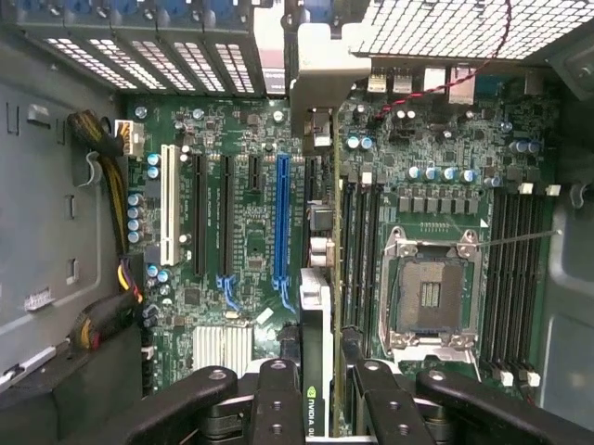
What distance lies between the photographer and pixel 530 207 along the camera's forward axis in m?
0.274

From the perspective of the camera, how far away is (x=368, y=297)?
0.916 ft

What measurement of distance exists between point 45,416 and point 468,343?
27.4 cm

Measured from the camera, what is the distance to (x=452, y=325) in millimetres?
282

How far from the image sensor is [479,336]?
287 mm

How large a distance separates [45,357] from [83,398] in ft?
0.097

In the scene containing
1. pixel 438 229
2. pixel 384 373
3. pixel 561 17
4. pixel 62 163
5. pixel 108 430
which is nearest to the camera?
pixel 108 430

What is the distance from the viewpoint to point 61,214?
207mm

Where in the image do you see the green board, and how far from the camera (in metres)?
(249, 209), 0.274 metres

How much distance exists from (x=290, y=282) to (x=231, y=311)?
5.1 centimetres

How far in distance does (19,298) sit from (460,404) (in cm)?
19.6

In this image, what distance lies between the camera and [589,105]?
0.804ft

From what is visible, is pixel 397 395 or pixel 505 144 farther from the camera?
pixel 505 144

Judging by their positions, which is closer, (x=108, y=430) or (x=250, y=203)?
(x=108, y=430)

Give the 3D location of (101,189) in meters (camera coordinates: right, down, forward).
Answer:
(-0.133, -0.026, 0.248)

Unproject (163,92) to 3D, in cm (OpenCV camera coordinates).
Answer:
(-9.4, -9.6, 25.9)

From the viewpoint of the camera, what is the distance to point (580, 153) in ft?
0.836

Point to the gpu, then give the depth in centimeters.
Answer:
(316, 301), 13.5 centimeters

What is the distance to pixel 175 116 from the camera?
0.873ft
